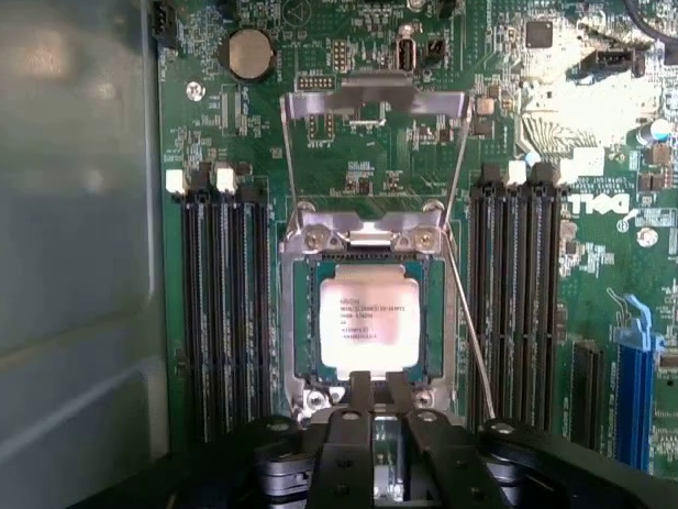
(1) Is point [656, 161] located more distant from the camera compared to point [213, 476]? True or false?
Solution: True
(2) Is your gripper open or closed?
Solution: It is nearly closed, with only a narrow gap between the fingertips.
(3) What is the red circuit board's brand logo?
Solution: The board is green; its logo says DELL.
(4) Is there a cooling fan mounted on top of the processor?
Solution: No, the processor's metal top is uncovered.
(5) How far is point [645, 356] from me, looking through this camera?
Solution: 177 mm
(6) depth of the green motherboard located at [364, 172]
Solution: 187 mm
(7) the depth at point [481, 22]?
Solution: 182 mm
